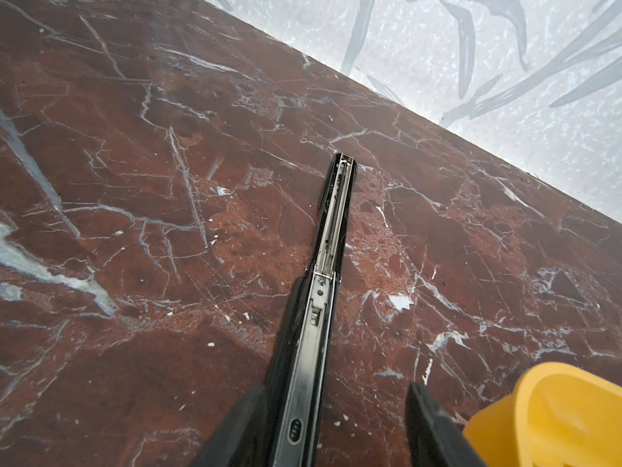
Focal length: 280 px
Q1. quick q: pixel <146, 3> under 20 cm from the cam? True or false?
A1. False.

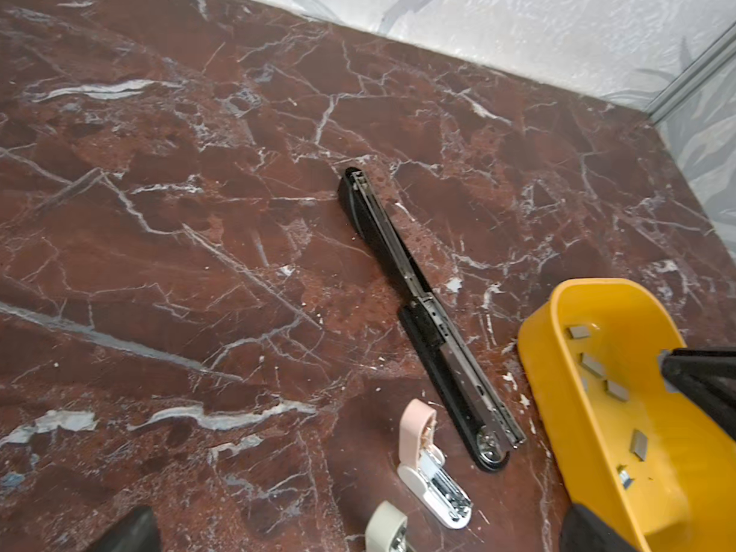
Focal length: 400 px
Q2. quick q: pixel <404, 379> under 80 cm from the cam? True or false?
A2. True.

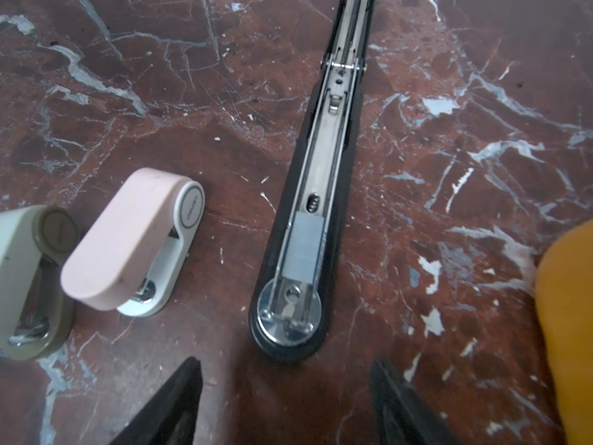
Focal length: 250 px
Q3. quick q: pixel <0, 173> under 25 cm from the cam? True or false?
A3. True.

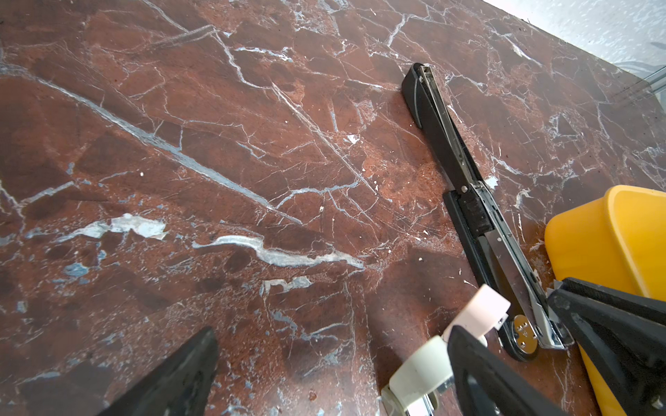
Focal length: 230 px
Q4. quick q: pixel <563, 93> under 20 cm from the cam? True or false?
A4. False.

